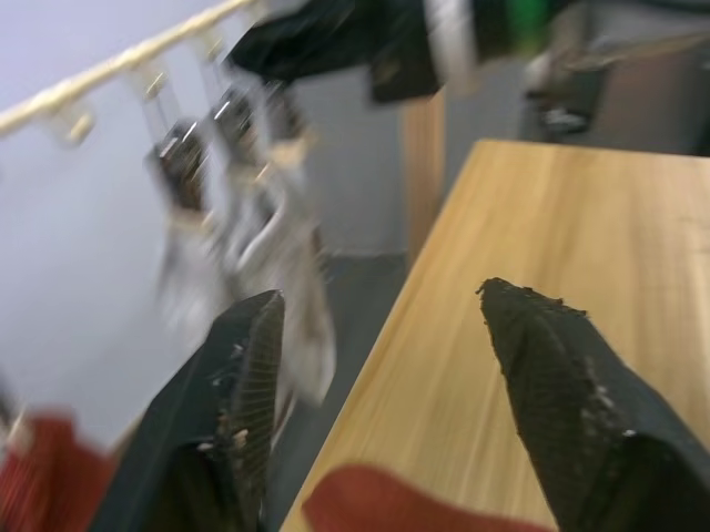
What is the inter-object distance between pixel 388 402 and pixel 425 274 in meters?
0.14

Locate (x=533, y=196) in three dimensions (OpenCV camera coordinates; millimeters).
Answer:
(192, -79, 471)

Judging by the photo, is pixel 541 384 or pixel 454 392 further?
pixel 454 392

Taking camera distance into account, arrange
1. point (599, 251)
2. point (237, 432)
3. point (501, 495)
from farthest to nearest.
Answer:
point (599, 251) > point (501, 495) > point (237, 432)

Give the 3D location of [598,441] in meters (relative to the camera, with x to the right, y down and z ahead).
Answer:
(0.034, 0.024, 0.061)

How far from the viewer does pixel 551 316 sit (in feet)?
0.25

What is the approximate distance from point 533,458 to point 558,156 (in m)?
0.51

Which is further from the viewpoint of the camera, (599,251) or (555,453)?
(599,251)

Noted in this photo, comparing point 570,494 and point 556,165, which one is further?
point 556,165

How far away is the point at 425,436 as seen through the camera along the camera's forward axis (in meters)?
0.31

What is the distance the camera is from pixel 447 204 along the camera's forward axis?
0.48 metres

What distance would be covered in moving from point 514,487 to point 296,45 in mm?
282

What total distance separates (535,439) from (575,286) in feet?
1.14

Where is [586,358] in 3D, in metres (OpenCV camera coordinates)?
(0.036, 0.014, 0.067)

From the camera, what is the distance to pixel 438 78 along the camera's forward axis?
169mm

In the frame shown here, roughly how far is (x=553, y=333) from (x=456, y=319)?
0.32 meters

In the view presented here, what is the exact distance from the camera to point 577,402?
0.07m

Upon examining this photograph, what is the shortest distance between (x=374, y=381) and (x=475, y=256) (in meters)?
0.16

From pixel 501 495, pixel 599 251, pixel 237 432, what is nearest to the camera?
pixel 237 432

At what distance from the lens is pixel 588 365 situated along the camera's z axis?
66 millimetres

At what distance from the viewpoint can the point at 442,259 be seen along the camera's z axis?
1.419ft

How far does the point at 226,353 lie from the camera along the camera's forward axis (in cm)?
7.0

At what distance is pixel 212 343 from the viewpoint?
7.0 cm
